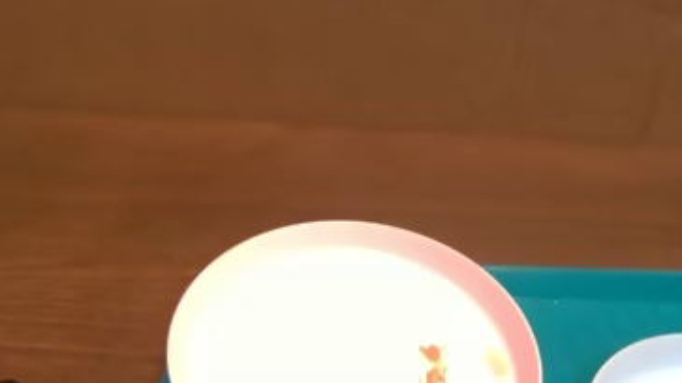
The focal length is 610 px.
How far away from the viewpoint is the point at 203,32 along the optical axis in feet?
1.904

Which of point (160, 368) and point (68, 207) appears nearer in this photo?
point (160, 368)

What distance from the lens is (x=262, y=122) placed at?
2.013 ft

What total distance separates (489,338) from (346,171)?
0.771 ft

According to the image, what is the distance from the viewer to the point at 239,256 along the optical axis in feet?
1.151

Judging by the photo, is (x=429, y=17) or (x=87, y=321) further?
(x=429, y=17)

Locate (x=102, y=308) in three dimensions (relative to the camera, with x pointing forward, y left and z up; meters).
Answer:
(0.360, 0.142, -0.070)

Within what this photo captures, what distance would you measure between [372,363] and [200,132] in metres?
0.335

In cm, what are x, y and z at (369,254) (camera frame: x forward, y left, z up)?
(37.8, -1.7, -3.9)

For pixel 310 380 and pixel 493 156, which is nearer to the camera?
pixel 310 380

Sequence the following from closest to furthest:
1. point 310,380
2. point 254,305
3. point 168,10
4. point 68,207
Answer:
point 310,380 → point 254,305 → point 68,207 → point 168,10

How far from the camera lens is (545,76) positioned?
0.601m

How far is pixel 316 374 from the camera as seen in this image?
31.4cm

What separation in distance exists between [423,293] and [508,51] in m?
0.320

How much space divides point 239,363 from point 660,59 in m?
0.507

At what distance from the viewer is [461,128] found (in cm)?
62.6

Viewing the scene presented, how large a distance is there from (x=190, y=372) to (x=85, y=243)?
17.0 cm

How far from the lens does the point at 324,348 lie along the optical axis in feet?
1.079

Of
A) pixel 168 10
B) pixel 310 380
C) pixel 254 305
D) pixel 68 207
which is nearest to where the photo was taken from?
pixel 310 380

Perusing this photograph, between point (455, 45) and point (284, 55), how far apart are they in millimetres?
164

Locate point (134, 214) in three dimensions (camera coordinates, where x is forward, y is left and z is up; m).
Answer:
(0.450, 0.153, -0.017)

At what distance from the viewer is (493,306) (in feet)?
1.114

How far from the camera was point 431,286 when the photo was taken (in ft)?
1.191
